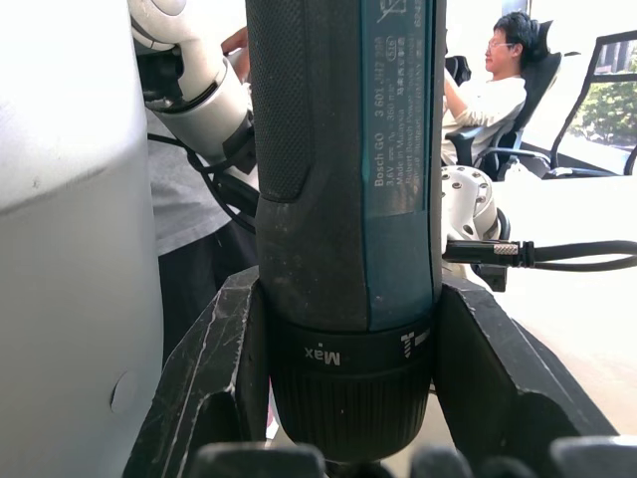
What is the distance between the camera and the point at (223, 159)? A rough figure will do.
302 millimetres
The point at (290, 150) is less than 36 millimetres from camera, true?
no
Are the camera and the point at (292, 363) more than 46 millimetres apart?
yes
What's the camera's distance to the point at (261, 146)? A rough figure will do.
74 millimetres
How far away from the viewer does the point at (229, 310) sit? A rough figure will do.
73 millimetres
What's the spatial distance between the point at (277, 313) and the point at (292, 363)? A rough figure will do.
11 millimetres
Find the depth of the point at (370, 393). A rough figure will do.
78 millimetres
